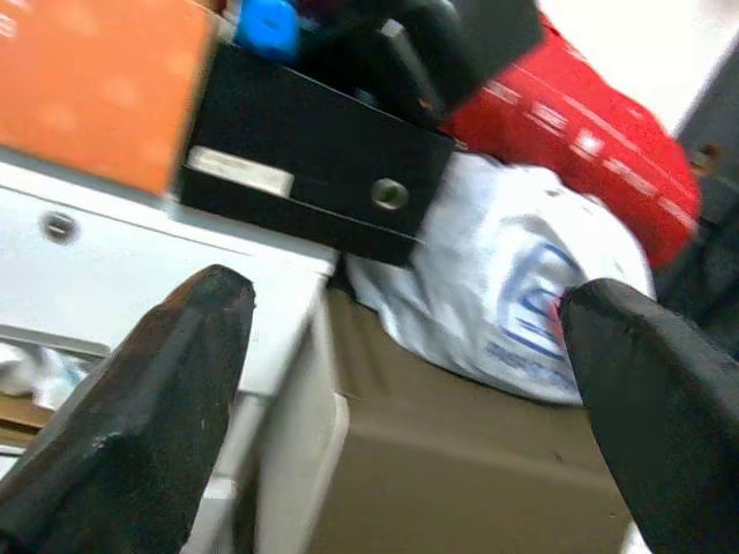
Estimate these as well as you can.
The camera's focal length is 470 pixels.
Depth-wise, of the spot at pixel (515,271) and the spot at pixel (601,357), the nearer is the spot at pixel (601,357).
Depth-wise, of the spot at pixel (507,384) and the spot at pixel (215,192), the nearer is the spot at pixel (215,192).
Depth-wise, of the spot at pixel (674,25) and the spot at pixel (64,221), the nearer is the spot at pixel (64,221).
